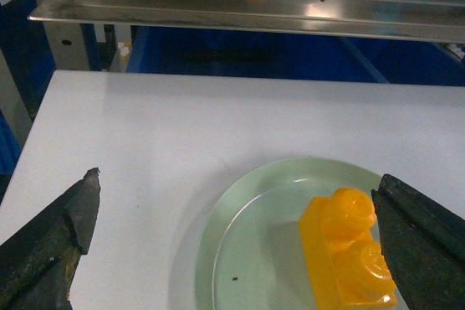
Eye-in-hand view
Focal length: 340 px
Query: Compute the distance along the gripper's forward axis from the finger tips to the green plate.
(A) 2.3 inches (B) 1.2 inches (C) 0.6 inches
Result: (A) 2.3 inches
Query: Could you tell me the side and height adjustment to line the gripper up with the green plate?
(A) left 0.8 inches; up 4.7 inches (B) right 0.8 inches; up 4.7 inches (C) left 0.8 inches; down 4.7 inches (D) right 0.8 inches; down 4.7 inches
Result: (D) right 0.8 inches; down 4.7 inches
